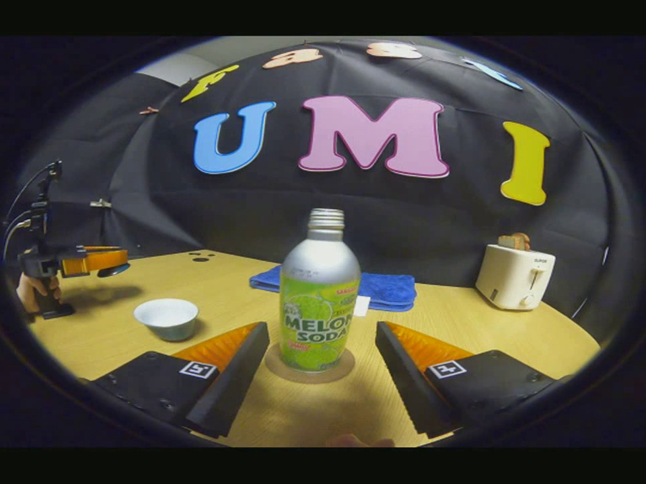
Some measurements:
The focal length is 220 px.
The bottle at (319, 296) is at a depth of fourteen centimetres.
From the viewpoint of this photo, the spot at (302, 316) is fifteen centimetres away.
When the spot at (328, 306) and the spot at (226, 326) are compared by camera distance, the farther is the spot at (226, 326).
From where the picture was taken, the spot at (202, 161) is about fifty-two centimetres away.
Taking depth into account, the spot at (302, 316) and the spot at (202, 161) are sixty centimetres apart.
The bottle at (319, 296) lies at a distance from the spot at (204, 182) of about fifty-nine centimetres.
